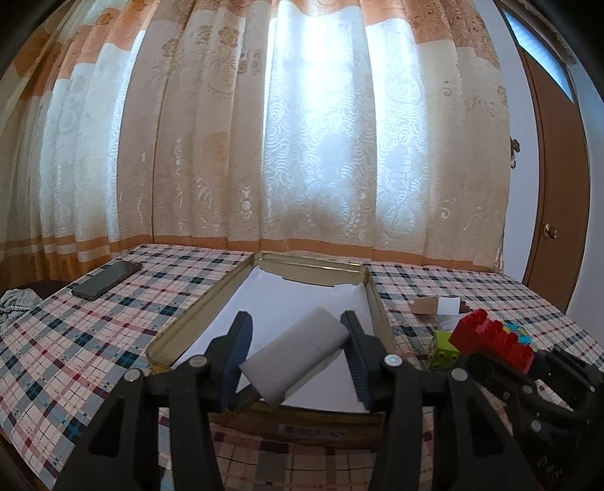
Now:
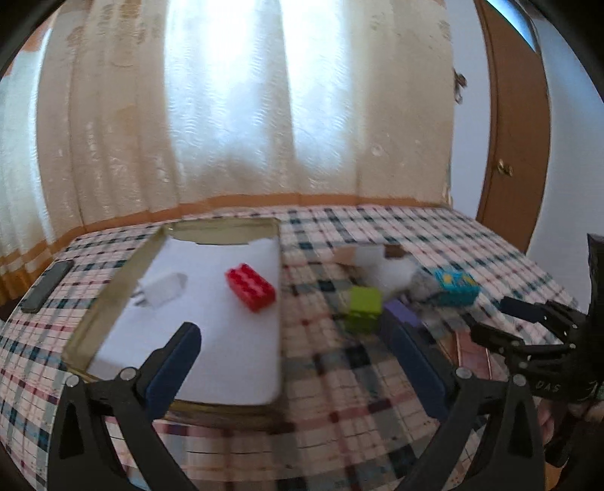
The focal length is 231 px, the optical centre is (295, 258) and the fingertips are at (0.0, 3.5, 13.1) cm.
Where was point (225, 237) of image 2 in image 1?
[312, 276]
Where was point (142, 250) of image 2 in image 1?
[235, 275]
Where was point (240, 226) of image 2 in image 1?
[327, 268]
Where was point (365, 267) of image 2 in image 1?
[441, 317]
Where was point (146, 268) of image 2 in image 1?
[233, 292]
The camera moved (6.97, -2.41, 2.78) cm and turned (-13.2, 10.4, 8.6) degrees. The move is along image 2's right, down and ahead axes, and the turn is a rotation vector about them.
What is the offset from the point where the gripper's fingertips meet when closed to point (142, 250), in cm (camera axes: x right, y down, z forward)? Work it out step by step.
In image 1: (235, 275)
Lens distortion: too large to triangulate
Depth by eye ≈ 27.4 cm
Right of the camera ≈ -21.5 cm
Down from the camera ≈ -1.1 cm
Offset = (right, down, depth) − fingertips = (-21.5, -1.1, 27.4) − (0.0, 3.5, 13.1) = (-21.5, -4.6, 14.3) cm
Between the fingers? no
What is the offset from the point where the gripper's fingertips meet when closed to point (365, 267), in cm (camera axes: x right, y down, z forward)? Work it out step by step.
In image 1: (441, 317)
Lens distortion: too large to triangulate
Depth by eye ≈ 29.6 cm
Right of the camera ≈ 9.3 cm
Down from the camera ≈ 1.2 cm
Offset = (right, down, depth) − fingertips = (9.3, 1.2, 29.6) − (0.0, 3.5, 13.1) = (9.3, -2.3, 16.5) cm
Between the fingers? no
